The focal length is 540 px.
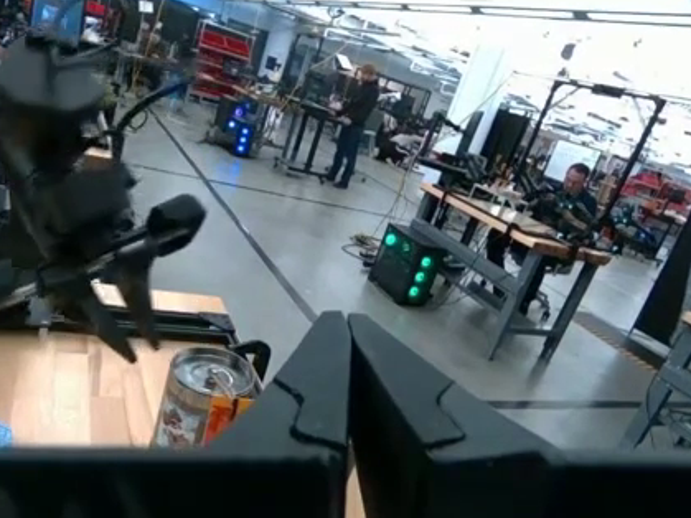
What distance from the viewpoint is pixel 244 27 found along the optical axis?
5.407 meters

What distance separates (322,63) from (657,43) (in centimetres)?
308.8

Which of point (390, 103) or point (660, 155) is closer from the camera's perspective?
point (660, 155)

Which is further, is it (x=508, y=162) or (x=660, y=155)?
(x=660, y=155)

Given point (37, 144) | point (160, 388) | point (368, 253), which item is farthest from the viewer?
point (368, 253)

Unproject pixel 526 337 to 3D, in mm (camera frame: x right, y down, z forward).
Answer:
(1352, 586, 4168)

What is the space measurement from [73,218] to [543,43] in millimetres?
5552

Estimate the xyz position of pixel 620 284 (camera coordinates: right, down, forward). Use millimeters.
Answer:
(2585, 238, 5283)

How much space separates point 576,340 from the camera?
4.467 meters

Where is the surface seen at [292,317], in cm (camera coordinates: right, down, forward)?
(-31.3, 34.0, 313.1)

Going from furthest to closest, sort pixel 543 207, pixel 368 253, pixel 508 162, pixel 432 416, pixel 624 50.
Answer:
1. pixel 624 50
2. pixel 368 253
3. pixel 508 162
4. pixel 543 207
5. pixel 432 416

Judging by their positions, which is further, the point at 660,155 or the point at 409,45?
the point at 409,45

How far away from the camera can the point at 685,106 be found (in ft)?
16.165

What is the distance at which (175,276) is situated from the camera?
3.047 metres

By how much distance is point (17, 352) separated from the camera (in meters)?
0.734

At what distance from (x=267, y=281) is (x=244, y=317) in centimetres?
58.4

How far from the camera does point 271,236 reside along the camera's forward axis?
4.270m

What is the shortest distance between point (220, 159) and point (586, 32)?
3756mm

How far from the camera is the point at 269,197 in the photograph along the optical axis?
5216 millimetres

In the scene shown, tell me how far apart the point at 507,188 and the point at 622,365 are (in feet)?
6.641

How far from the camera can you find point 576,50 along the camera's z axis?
517.2 centimetres

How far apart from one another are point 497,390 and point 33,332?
284.8 cm

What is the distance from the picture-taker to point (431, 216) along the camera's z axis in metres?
3.749
